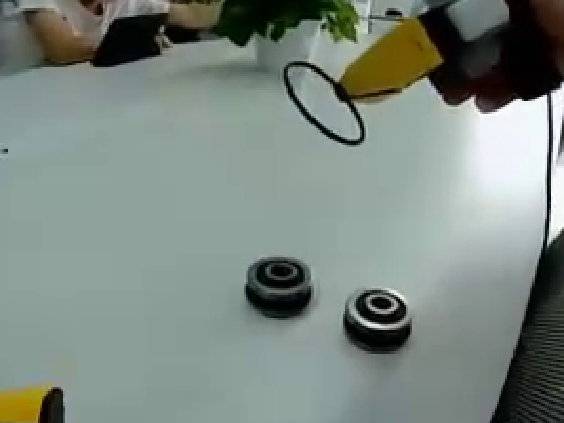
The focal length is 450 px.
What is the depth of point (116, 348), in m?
0.23
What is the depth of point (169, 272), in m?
0.30
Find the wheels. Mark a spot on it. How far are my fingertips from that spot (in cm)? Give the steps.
Where the fingertips would meet: pixel (348, 400), depth ≈ 11.6 cm
Wheels: pixel (280, 285), depth ≈ 27.3 cm
Forward = object depth - fingertip depth = 27.3 - 11.6 = 15.7 cm
Right of the fingertips ≈ -3.8 cm
Down from the fingertips ≈ -0.1 cm
Total distance = √(forward² + right² + down²) = √(15.7² + (-3.8)² + (-0.1)²) = 16.2 cm
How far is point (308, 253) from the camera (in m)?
0.34
